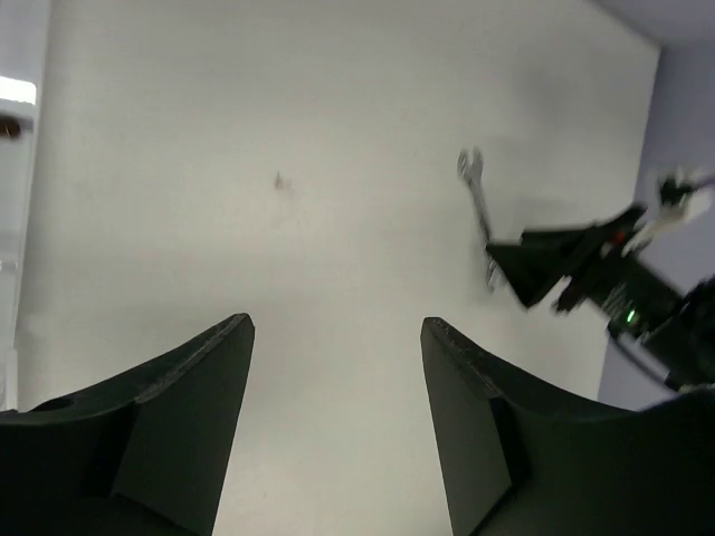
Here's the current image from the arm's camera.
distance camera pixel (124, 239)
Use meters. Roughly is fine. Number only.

0.27

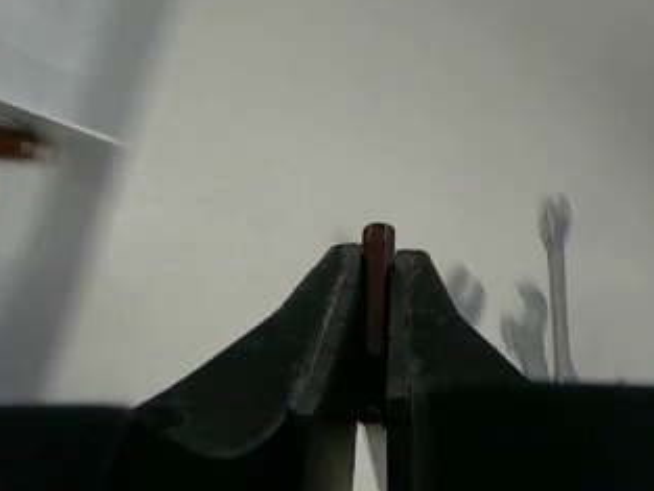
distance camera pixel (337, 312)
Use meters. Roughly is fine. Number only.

0.11

